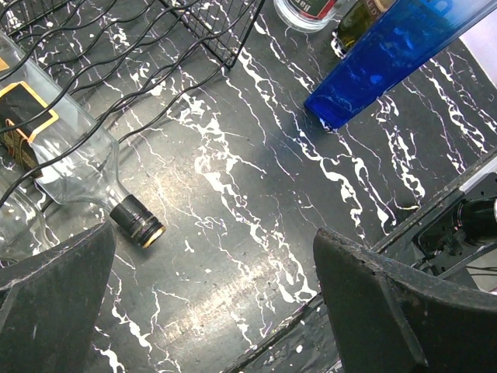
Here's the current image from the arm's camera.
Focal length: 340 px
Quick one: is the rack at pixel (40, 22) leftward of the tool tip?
yes
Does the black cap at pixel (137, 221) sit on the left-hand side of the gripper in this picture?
yes
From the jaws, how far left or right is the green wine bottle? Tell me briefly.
20.4 centimetres right, approximately.
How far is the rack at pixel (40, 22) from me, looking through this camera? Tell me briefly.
Around 39.7 centimetres.
